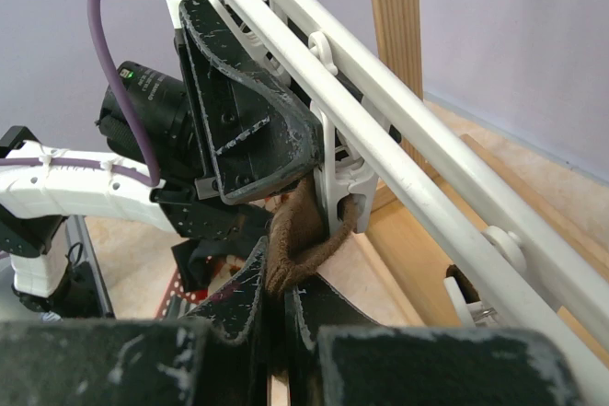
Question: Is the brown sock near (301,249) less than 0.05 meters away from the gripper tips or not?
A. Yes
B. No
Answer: A.

